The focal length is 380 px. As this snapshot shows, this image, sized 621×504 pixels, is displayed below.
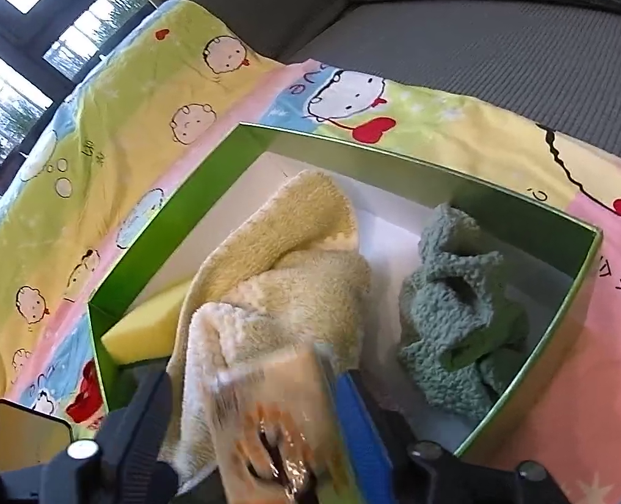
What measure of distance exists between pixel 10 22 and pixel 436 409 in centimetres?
134.9

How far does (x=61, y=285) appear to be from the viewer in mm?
520

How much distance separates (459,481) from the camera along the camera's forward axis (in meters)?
0.065

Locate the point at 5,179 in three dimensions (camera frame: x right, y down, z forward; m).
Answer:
(-1.049, -0.286, 0.980)

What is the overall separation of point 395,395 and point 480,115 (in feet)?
0.685

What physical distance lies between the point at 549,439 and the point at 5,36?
1.389 m

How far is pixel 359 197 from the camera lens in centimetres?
23.9

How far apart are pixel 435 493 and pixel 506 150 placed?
225 mm

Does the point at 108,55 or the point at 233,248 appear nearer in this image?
the point at 233,248

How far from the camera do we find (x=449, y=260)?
113mm

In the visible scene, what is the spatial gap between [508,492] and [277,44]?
0.638m

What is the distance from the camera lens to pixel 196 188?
0.283 metres

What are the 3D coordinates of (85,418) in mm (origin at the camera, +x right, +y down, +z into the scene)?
(-185, 138, 251)

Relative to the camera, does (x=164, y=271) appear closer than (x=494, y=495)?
No

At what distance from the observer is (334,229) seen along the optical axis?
21.0 cm

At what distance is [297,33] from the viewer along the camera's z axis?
565 millimetres

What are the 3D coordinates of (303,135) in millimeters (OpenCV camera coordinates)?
(-3, -69, 216)

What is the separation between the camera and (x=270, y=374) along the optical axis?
128 mm

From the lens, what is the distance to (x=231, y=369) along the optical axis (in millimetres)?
134

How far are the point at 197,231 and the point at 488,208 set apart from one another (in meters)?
0.225

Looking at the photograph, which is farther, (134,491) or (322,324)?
(322,324)

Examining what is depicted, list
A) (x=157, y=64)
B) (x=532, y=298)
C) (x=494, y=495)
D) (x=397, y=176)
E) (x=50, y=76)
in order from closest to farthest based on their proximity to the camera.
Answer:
(x=494, y=495) < (x=532, y=298) < (x=397, y=176) < (x=157, y=64) < (x=50, y=76)

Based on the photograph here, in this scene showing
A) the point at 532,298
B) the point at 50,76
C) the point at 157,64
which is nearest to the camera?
the point at 532,298
